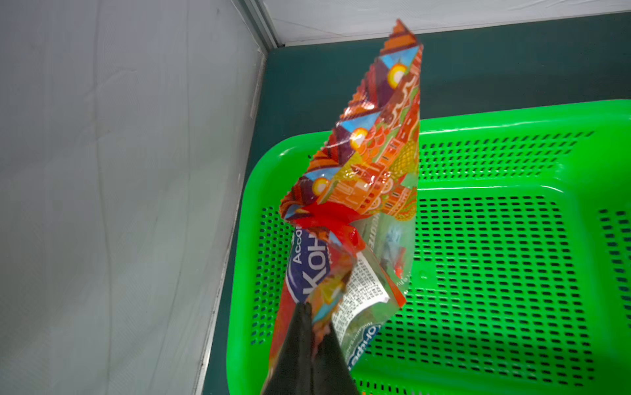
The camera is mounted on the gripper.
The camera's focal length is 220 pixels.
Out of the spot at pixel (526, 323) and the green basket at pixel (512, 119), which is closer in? The green basket at pixel (512, 119)
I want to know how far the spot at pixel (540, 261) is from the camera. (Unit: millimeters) Approx. 230 millimeters
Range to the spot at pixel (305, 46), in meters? Approx. 0.380 meters
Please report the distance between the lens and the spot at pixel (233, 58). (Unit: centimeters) Approx. 35.3 centimeters
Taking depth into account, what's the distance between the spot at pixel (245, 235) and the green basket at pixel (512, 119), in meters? Approx. 0.265 meters
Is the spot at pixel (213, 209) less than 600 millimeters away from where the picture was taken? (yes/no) Yes
